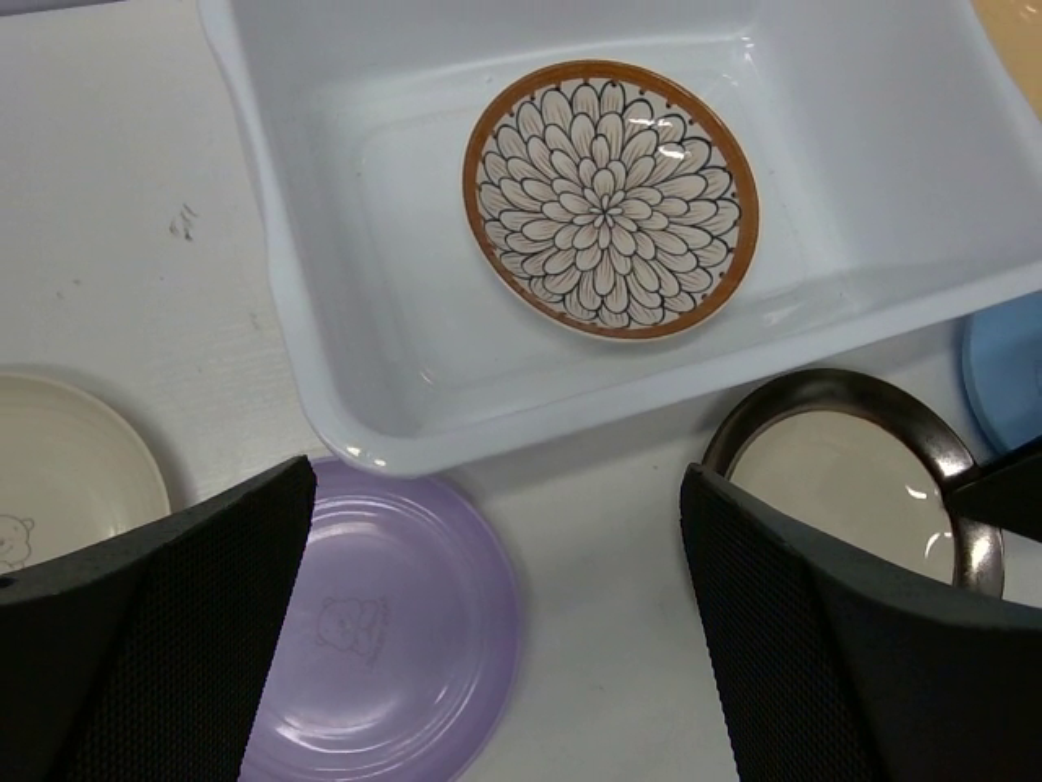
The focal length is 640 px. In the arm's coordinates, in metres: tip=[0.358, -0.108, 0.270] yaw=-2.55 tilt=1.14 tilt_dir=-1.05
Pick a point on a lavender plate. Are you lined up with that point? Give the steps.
Lavender plate: at (381, 636)
Spot straight below the gripper: (448, 524)
Gap right in the picture ~ -0.036 m
Gap up in the picture ~ -0.065 m
Picture right, in the arm's axes = (cos(yaw), sin(yaw)) = (cos(-2.55), sin(-2.55)) = (-0.830, -0.558)
Picture up, in the arm's axes = (-sin(yaw), cos(yaw)) = (0.558, -0.830)
Move = gap right * picture right + gap up * picture up = -0.036 * (-0.830, -0.558) + (-0.065) * (0.558, -0.830) = (-0.006, 0.074) m
Goal = tip + move = (0.358, -0.108) + (-0.006, 0.074) = (0.352, -0.034) m
Length of the move = sqrt((-0.006)**2 + 0.074**2) = 0.074 m
Lined up (within 0.02 m)? 0.074 >= 0.02, so no
